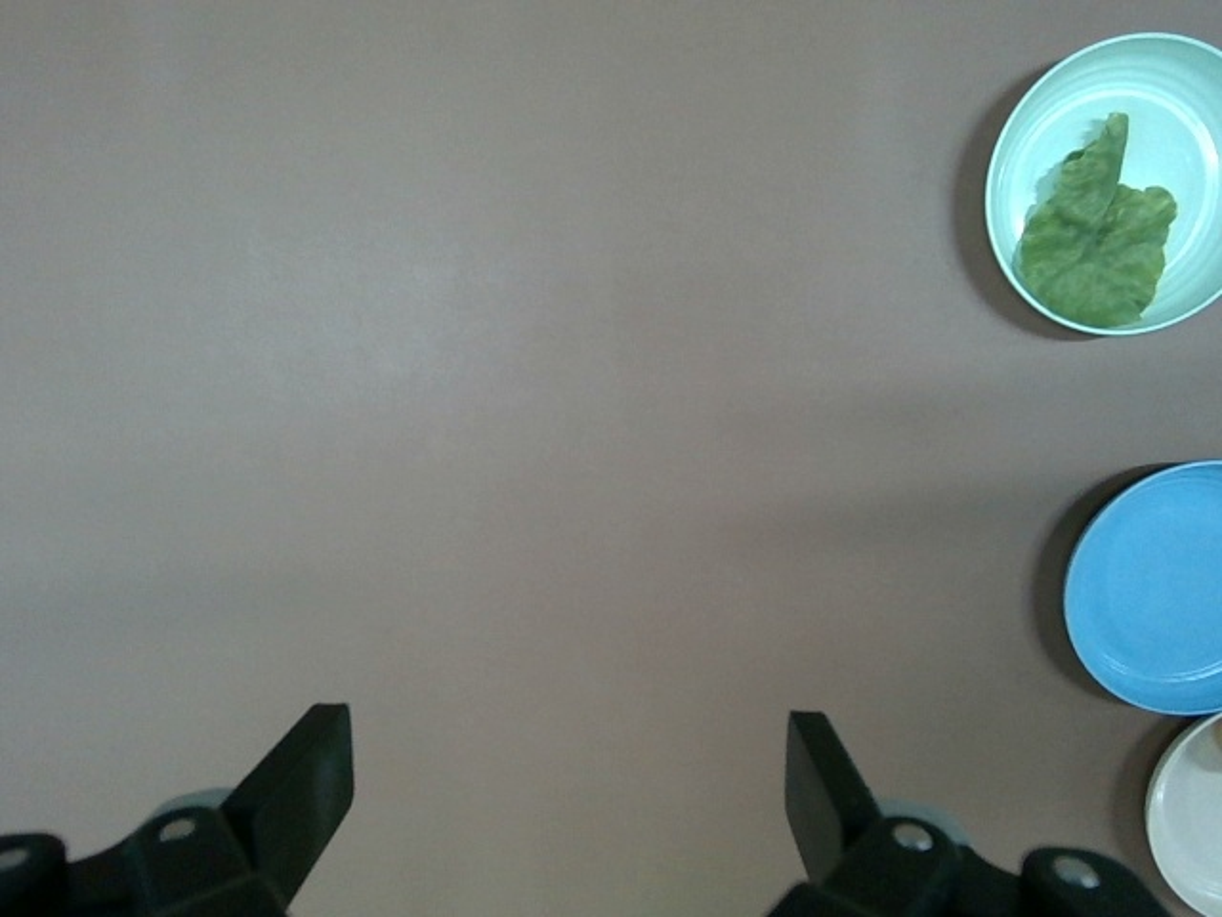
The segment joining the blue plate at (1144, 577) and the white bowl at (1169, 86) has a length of 34.9cm.
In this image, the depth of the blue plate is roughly 55.0cm.
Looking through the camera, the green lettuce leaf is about 52.8cm away.
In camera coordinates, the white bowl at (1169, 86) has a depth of 50.8cm.
